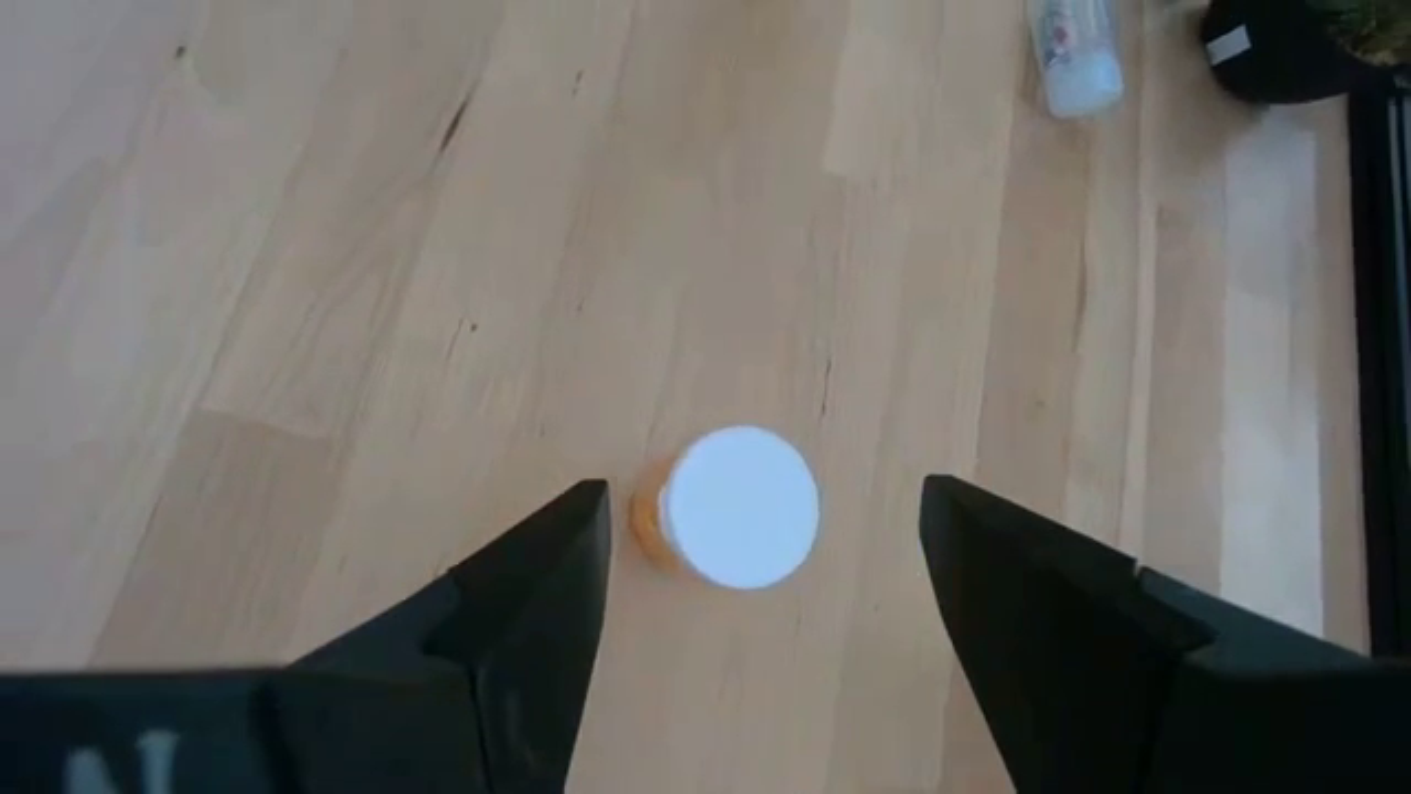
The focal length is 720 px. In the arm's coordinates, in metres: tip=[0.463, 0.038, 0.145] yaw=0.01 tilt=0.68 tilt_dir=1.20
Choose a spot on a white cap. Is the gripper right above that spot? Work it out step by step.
White cap: pixel (739, 508)
Where the gripper would land: (606, 554)
Offset right in the image ≈ 0.026 m
Offset up in the image ≈ 0.011 m
Image right, in the arm's axes = (cos(yaw), sin(yaw)) = (cos(0.01), sin(0.01)) = (1.000, 0.010)
Image up, in the arm's axes = (-sin(yaw), cos(yaw)) = (-0.010, 1.000)
Move = offset right · image right + offset up · image up = 0.026 · (1.000, 0.010) + 0.011 · (-0.010, 1.000) = (0.026, 0.011) m
Goal = tip + move = (0.463, 0.038) + (0.026, 0.011) = (0.489, 0.049) m
Length of the move = √(0.026² + 0.011²) = 0.028 m
Lined up (within 0.02 m)? 0.028 ≥ 0.02, so no
